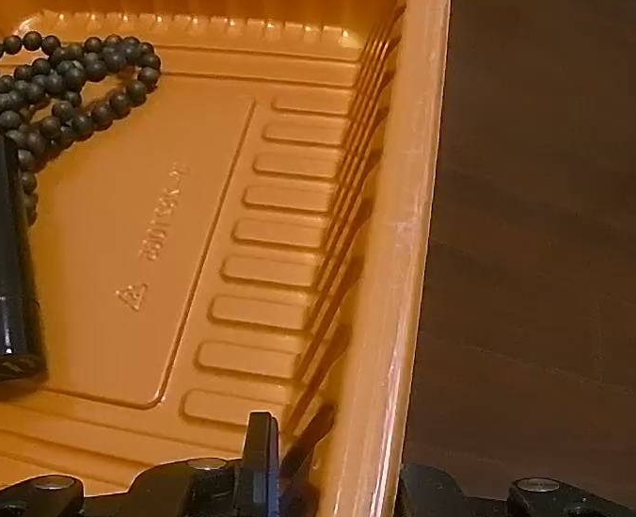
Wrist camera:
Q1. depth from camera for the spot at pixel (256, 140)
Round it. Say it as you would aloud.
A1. Twenty-three centimetres.

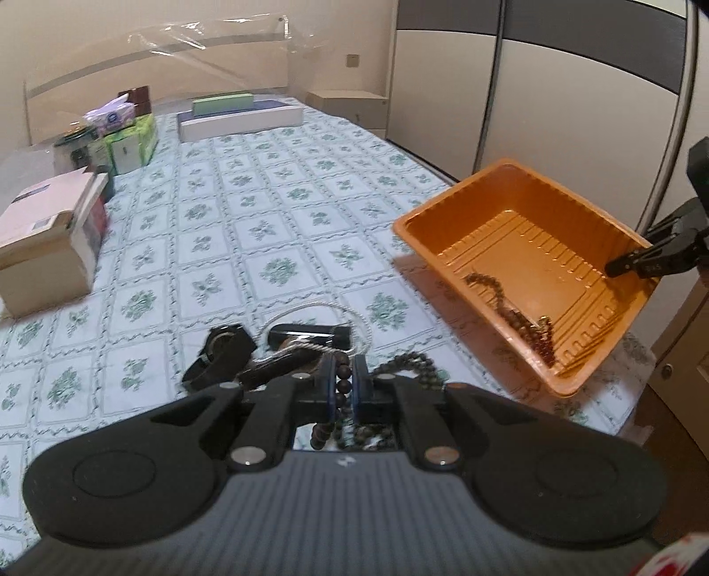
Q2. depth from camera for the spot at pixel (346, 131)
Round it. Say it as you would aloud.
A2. Eighty-three centimetres.

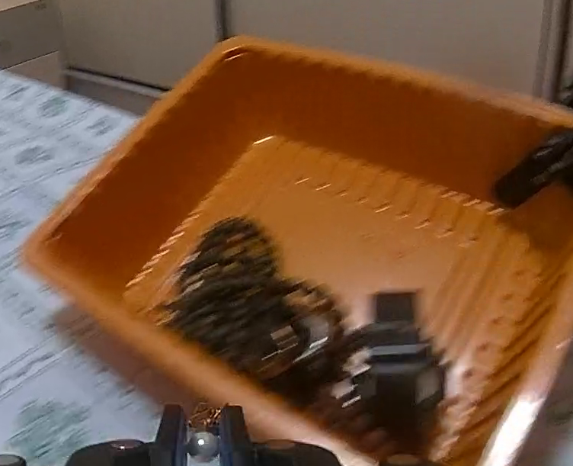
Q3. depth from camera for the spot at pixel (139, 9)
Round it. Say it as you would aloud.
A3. One hundred sixty-three centimetres.

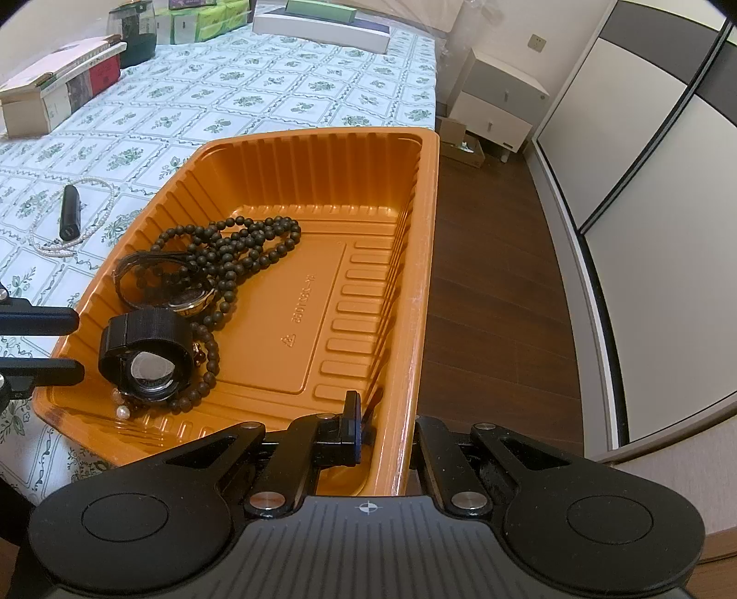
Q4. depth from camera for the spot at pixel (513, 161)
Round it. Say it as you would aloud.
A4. One hundred sixty-one centimetres.

